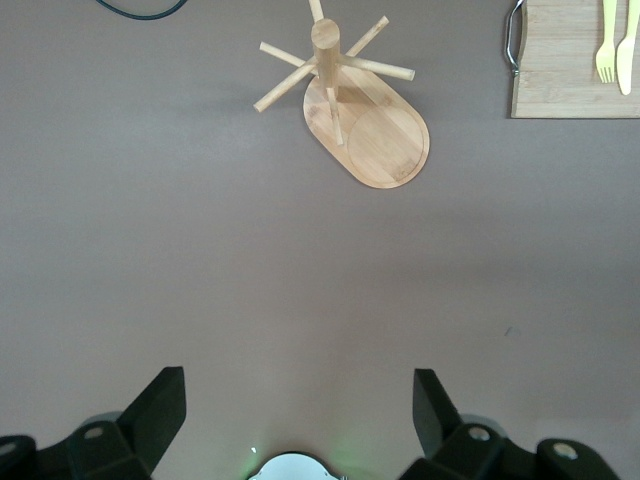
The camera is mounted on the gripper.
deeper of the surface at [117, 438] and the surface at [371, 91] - The surface at [371, 91].
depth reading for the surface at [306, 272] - 66.5cm.
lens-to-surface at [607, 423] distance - 70.6cm.
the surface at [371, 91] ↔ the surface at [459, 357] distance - 47.8cm.
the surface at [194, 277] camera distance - 67.2cm.
